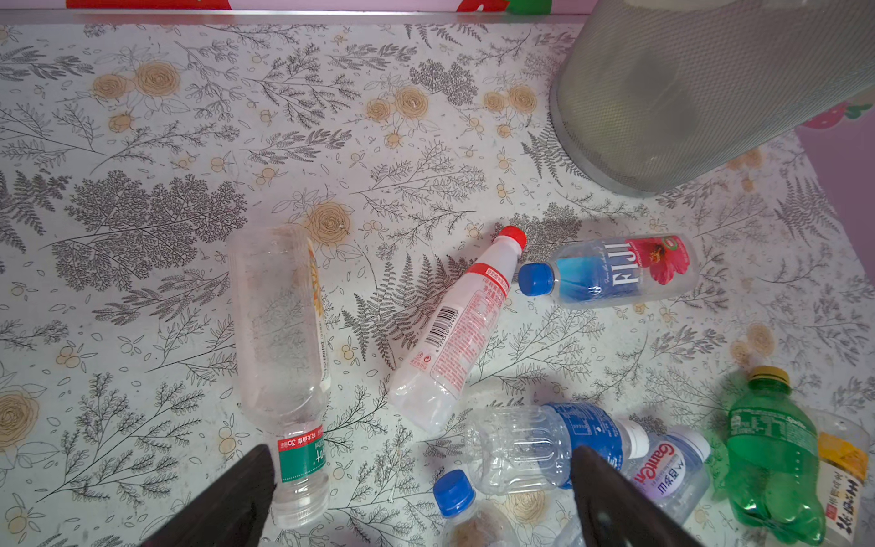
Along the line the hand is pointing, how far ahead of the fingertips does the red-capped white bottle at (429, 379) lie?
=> 11.5 centimetres ahead.
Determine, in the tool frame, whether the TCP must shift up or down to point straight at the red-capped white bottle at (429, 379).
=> The gripper should go down.
